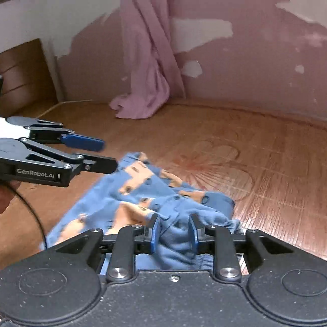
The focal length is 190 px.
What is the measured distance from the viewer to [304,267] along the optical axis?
46mm

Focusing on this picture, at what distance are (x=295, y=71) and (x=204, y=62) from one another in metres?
0.279

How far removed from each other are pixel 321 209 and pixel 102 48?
0.980m

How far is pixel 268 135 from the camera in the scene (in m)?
0.347

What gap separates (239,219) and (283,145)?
20.1 cm

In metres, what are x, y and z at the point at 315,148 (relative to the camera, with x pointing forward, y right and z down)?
(0.281, 0.295, -0.034)

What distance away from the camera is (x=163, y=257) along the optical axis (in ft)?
0.493

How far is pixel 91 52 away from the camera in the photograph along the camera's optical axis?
2.656ft

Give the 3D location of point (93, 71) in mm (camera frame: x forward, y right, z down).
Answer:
(873, -375, -490)

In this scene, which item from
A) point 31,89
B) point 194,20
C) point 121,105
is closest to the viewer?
point 194,20

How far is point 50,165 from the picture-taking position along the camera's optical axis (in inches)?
5.38

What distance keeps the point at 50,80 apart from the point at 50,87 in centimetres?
4.8

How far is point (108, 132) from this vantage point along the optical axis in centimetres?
50.9

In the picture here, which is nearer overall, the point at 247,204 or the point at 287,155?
the point at 247,204

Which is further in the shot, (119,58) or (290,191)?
(119,58)

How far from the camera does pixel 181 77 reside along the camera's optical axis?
1.987 feet

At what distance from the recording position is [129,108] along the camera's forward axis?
0.601 m

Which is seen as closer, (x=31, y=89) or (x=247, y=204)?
(x=247, y=204)

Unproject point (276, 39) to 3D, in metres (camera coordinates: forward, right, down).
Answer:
(0.353, 0.289, -0.339)

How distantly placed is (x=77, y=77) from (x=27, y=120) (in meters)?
0.983

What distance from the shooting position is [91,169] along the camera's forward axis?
192 millimetres

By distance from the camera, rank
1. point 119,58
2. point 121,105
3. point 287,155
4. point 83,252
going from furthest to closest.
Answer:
1. point 119,58
2. point 121,105
3. point 287,155
4. point 83,252

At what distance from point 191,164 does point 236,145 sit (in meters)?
0.098
